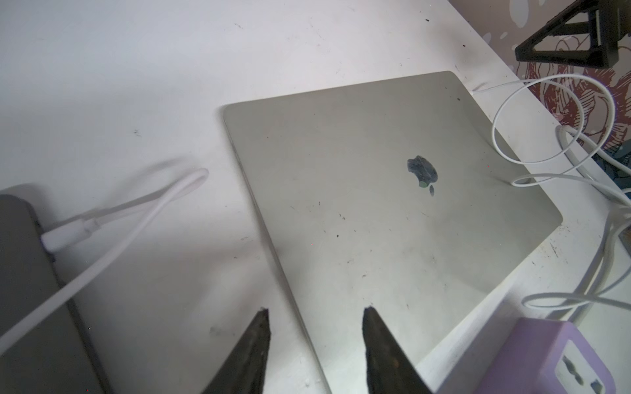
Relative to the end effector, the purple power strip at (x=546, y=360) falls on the right.
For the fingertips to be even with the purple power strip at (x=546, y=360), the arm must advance two centimetres.
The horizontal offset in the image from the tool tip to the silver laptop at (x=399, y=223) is seven centimetres right.
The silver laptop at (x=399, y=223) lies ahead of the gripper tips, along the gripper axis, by eight centimetres.
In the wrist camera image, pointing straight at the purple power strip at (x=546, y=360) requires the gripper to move down.
